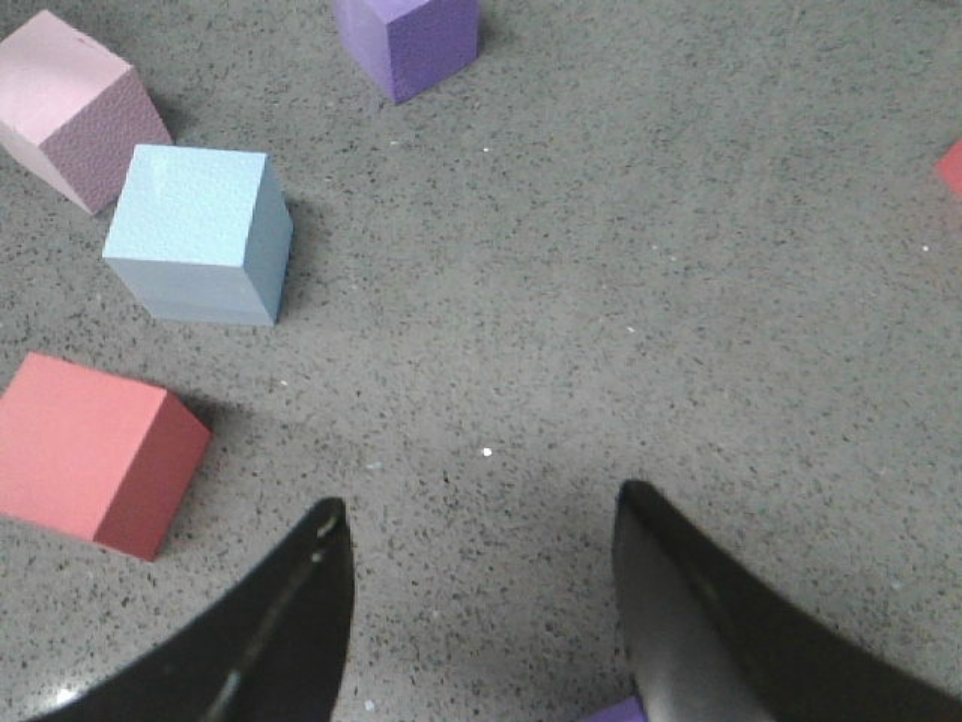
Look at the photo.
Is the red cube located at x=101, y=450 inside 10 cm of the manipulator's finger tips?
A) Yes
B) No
B) No
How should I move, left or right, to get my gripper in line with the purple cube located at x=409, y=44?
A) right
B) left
B) left
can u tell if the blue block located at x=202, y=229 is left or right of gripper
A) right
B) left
B) left
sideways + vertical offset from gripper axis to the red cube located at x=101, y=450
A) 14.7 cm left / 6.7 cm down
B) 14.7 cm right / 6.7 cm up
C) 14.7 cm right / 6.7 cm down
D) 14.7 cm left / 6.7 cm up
A) 14.7 cm left / 6.7 cm down
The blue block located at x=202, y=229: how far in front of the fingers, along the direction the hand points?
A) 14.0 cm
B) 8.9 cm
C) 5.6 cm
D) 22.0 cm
D) 22.0 cm
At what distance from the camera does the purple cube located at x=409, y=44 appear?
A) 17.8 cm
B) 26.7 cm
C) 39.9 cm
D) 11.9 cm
C) 39.9 cm
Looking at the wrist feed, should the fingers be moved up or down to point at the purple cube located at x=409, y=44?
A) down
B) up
B) up
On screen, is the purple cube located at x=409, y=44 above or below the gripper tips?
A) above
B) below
A) above
